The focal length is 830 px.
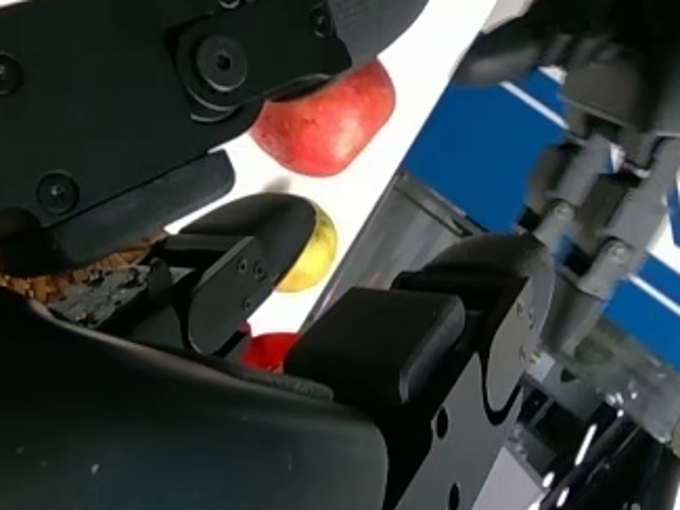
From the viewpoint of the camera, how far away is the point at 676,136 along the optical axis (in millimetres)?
316

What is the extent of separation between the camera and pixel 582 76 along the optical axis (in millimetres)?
352

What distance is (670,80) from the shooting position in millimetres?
310

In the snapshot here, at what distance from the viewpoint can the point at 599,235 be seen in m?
0.340

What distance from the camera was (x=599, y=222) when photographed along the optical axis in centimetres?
33.9
